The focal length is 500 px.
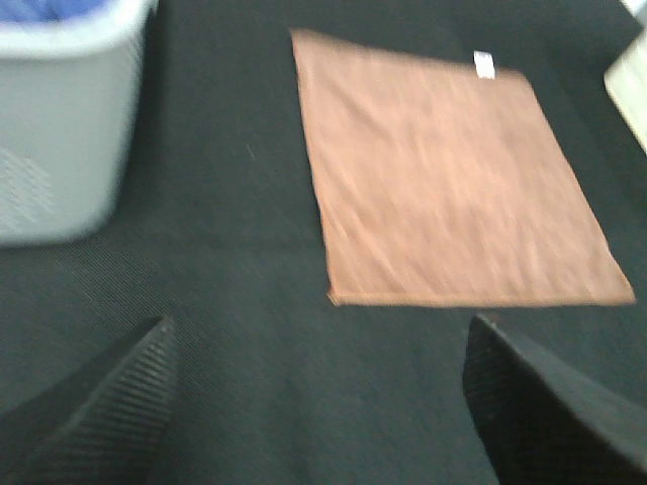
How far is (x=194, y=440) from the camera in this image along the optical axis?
0.310 m

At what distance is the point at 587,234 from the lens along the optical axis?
545mm

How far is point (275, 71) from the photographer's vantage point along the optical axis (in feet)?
1.713

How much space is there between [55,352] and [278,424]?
14.8cm

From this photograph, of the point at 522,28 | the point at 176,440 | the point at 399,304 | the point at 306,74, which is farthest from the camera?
the point at 522,28

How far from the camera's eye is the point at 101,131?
28.1 centimetres

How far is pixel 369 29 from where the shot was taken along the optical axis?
24.32 inches

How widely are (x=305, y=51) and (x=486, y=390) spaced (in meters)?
0.505

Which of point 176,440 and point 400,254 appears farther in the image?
point 400,254

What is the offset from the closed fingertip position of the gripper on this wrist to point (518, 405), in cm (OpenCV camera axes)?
(3.7, 0.3, -2.6)

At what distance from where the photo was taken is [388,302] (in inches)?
16.26

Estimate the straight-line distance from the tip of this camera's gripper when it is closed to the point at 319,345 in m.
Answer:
0.258

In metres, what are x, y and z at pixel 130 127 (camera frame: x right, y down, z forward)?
(-0.161, -0.078, 0.423)

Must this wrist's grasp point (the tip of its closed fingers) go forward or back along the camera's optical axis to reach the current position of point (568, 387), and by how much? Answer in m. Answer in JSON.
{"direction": "back", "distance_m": 0.036}

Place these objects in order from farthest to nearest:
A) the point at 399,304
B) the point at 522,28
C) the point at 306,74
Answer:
1. the point at 522,28
2. the point at 306,74
3. the point at 399,304

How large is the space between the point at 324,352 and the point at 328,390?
2.8cm

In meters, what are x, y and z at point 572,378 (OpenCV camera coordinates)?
(0.044, 0.028, 0.089)

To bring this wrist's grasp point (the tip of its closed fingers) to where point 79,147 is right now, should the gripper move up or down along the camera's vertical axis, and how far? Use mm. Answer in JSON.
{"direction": "up", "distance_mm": 71}

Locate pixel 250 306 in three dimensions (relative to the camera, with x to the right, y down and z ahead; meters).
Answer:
(-0.053, 0.064, 0.369)

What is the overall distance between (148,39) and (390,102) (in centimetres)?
25.8

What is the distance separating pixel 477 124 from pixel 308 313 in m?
0.335

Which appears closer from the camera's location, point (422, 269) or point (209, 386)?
point (209, 386)

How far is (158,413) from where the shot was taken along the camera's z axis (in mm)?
106

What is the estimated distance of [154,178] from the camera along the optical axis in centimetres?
40.3

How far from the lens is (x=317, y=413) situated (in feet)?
1.129

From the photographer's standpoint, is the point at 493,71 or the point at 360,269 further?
the point at 493,71

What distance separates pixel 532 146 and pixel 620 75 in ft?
0.799
